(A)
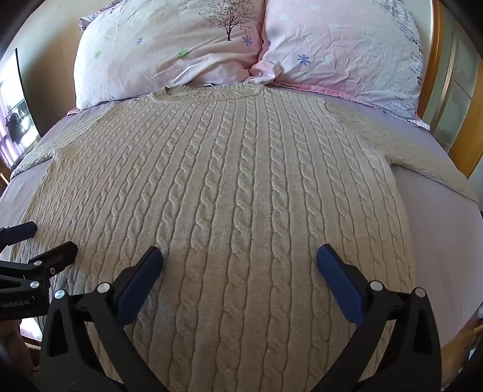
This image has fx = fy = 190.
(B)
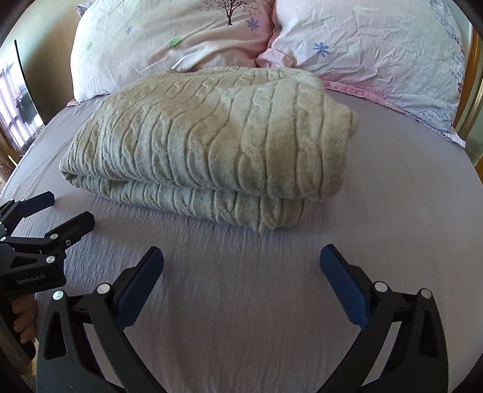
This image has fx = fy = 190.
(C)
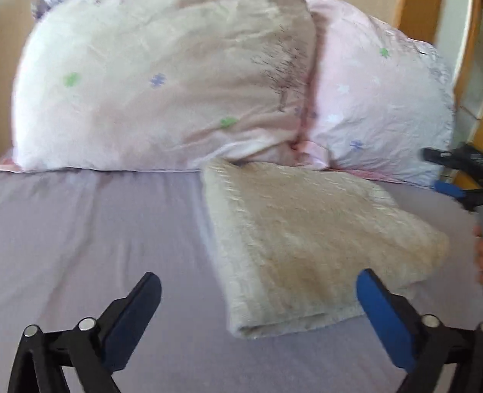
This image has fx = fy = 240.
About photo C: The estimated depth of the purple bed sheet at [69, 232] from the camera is 21.3 cm.
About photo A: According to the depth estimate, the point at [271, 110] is 23.8 cm from the camera.
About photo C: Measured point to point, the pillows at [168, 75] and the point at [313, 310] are 31.2 cm apart.
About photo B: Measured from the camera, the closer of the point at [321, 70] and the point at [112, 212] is the point at [112, 212].
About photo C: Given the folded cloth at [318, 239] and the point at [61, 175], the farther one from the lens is the point at [61, 175].
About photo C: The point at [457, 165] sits 16.6 cm from the camera.
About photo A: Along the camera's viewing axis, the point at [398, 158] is 17.7 cm out.
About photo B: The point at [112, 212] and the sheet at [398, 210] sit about 25.5 cm from each other.
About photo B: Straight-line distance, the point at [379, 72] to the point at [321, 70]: 9.8 cm.
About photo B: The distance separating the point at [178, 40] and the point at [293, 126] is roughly 30.1 cm.
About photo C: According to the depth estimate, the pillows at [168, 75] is 27.6 cm from the camera.
